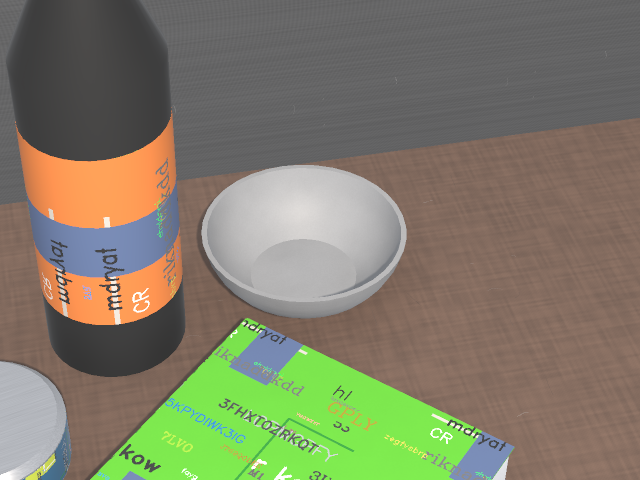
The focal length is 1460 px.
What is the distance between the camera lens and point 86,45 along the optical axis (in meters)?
0.653

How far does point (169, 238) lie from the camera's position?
748 mm

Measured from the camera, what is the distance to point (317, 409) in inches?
28.91

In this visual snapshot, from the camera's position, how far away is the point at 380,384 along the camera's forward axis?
0.747 metres

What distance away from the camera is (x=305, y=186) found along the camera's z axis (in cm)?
86.3

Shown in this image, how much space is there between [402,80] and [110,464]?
553 millimetres

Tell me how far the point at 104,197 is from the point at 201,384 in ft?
0.370

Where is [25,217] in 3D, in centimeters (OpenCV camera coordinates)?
(-17.8, -1.4, 88.0)

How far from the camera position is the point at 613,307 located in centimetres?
83.2

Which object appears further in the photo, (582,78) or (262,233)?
(582,78)

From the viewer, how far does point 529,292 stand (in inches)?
33.05

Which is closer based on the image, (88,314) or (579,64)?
(88,314)

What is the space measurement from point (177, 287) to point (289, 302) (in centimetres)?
6.0

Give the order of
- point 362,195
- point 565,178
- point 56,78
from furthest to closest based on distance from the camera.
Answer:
point 565,178, point 362,195, point 56,78

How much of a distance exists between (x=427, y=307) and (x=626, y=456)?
144 mm

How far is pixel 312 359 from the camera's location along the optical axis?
759 millimetres

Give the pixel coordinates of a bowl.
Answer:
[303, 239]

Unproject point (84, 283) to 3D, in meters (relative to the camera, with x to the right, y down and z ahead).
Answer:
(-0.120, 0.022, 0.740)
